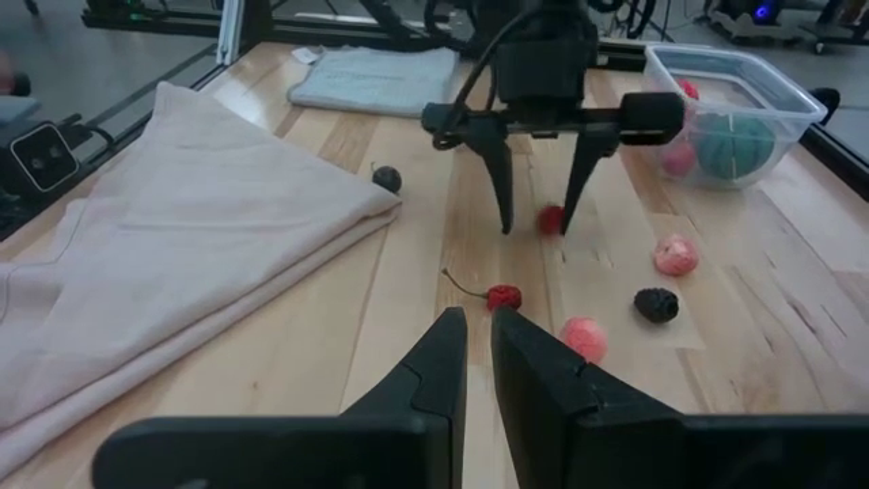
Prompt: Would a gripper nudging the dark berry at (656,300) straight to the image's closest side edge push it right or left?
Response: right

Prompt: Which vertical rule-of-thirds line is the dark berry nearer to: right or left?
Response: right

Prompt: Does moving the beige cloth at (222,212) to the image centre require decreasing its x-coordinate?
Response: no

Prompt: If the camera had to face the beige cloth at (222,212) squarely, which way would it rotate, left or right?
Response: left

